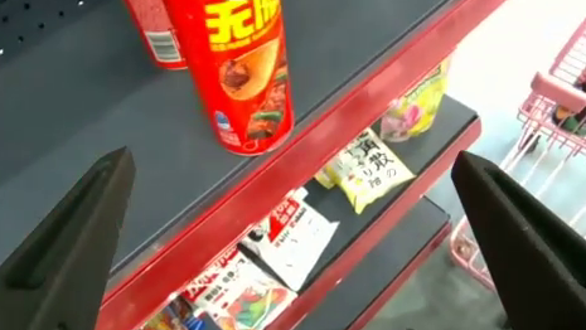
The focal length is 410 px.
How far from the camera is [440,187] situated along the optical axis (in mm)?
1270

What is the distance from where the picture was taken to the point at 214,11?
220 millimetres

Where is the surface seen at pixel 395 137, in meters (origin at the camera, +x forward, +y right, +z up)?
(0.803, 0.193, 0.050)

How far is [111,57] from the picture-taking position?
0.404m

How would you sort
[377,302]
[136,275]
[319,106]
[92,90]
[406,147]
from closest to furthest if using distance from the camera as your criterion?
1. [136,275]
2. [319,106]
3. [92,90]
4. [406,147]
5. [377,302]

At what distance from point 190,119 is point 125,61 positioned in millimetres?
113

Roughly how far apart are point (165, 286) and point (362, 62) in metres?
0.242

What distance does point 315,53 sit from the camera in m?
0.371

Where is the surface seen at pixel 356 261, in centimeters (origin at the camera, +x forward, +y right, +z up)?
(73.1, 11.1, -17.2)

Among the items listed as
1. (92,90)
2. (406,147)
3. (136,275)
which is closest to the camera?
(136,275)

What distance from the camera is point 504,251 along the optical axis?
0.105 metres

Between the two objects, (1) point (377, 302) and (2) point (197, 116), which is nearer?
(2) point (197, 116)

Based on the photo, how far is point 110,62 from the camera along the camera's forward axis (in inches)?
15.73

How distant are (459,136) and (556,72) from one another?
0.220 meters

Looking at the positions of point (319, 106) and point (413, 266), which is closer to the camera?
point (319, 106)

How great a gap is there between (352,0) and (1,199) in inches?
14.21

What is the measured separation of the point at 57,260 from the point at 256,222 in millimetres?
249

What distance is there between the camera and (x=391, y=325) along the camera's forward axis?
1091 millimetres

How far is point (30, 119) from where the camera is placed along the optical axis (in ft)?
1.208

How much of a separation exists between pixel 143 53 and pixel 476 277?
1017 millimetres

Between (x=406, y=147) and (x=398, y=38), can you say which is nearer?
(x=398, y=38)

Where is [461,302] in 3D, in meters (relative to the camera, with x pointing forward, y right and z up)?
(1.121, 0.453, -0.374)

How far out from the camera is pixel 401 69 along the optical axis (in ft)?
1.231
